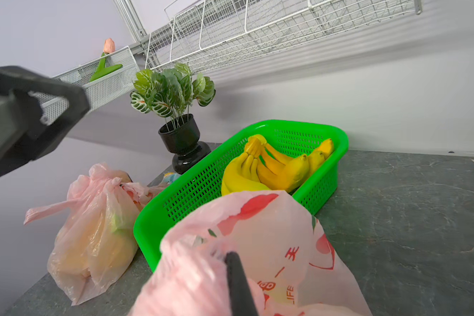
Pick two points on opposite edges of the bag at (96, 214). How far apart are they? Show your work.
Actual size ≈ 19.0 cm
Edges: (74, 182), (130, 263)
Size in pixels = √((130 - 74)² + (263 - 182)²) = 98 px
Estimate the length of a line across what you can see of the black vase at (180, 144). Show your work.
Actual size ≈ 7.8 cm
Edges: (169, 151), (199, 135)
Size in pixels = √((199 - 169)² + (151 - 135)²) = 34 px
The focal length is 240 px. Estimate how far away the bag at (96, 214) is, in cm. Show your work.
Depth = focal length · actual size / size in pixels = 240 · 19.0 / 98 = 46.5 cm
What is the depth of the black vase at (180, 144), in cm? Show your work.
Depth = focal length · actual size / size in pixels = 240 · 7.8 / 34 = 55.1 cm
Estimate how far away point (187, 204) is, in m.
0.508
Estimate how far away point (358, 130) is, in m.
0.512
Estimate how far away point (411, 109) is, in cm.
43.3
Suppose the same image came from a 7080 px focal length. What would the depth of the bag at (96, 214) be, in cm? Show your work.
Depth = focal length · actual size / size in pixels = 7080 · 19.0 / 98 = 1372.7 cm
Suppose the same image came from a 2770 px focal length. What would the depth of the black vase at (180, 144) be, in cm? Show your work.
Depth = focal length · actual size / size in pixels = 2770 · 7.8 / 34 = 635.5 cm
